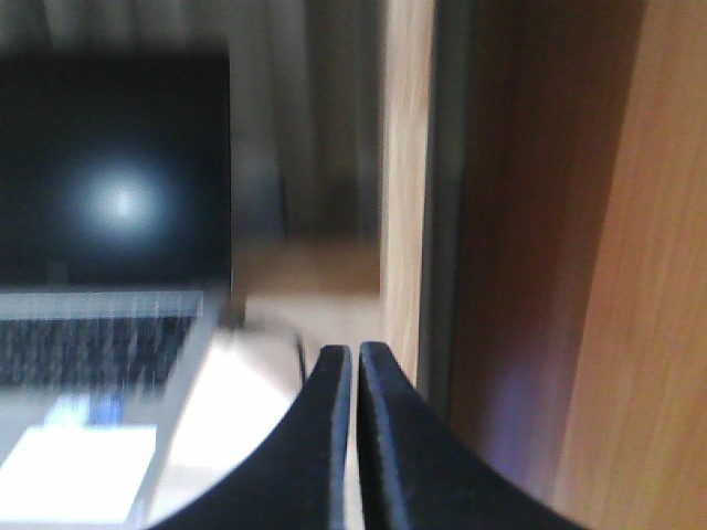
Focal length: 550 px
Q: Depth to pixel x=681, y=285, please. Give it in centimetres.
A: approx. 27.3 cm
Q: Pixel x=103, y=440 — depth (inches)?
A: approx. 13.4 in
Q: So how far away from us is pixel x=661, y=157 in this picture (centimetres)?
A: approx. 29.2 cm
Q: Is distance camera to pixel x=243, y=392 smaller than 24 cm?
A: nope
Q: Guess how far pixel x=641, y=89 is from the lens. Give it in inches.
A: approx. 12.2 in
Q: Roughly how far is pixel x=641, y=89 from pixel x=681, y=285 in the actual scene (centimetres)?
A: approx. 11.5 cm
